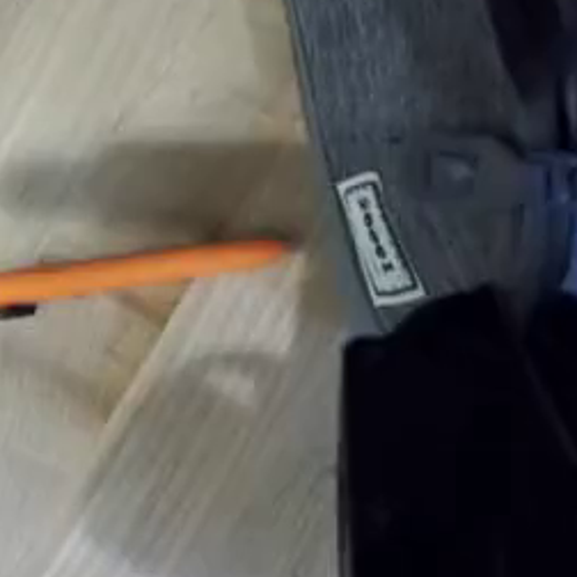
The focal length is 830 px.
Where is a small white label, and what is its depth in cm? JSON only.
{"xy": [390, 278], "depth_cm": 20.7}
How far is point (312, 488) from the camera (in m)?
0.272
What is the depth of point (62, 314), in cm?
26.7
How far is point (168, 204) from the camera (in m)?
0.271
